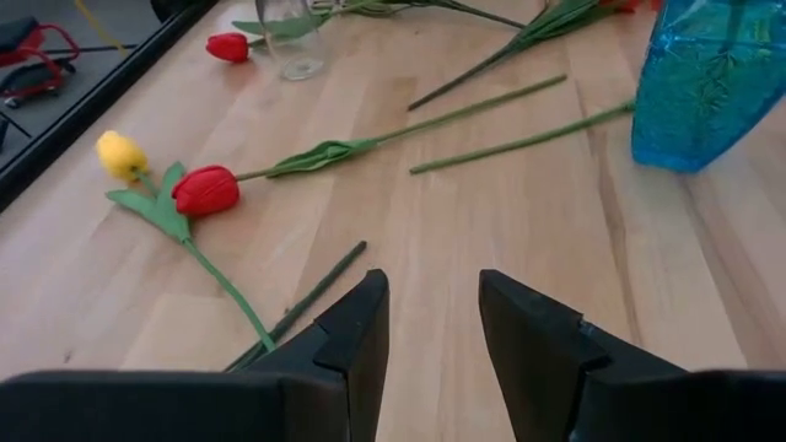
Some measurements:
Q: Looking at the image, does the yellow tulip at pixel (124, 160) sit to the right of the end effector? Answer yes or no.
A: No
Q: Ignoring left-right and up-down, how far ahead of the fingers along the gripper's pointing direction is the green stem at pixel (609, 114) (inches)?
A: Around 9in
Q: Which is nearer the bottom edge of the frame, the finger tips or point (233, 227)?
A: The finger tips
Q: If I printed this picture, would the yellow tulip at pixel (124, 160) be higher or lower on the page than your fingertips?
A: Higher
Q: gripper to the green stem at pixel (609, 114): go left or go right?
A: Right
